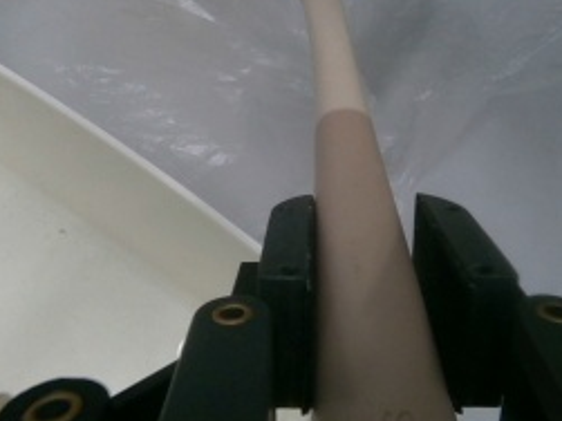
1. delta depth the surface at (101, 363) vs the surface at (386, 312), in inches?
5.6 in farther.
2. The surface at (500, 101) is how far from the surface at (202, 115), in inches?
Around 7.2 in, point to point.
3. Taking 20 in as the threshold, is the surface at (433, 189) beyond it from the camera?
Nope.
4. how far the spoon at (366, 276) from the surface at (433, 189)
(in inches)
That's roughly 7.7 in.
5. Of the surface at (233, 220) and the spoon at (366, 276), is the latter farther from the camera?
Nope.
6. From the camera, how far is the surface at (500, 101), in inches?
It's roughly 11.6 in from the lens.
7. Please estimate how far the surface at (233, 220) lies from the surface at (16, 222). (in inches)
Best guess: 4.1 in.
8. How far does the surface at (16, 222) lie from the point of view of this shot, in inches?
Depth: 9.7 in.
